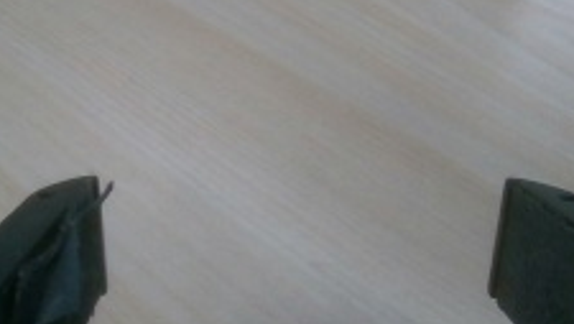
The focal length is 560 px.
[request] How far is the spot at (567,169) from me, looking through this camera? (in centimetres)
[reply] 15.6 centimetres
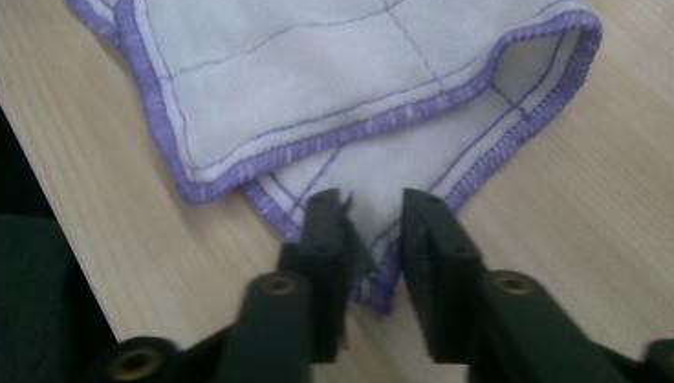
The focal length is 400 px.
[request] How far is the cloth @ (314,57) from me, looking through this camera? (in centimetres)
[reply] 13.3 centimetres
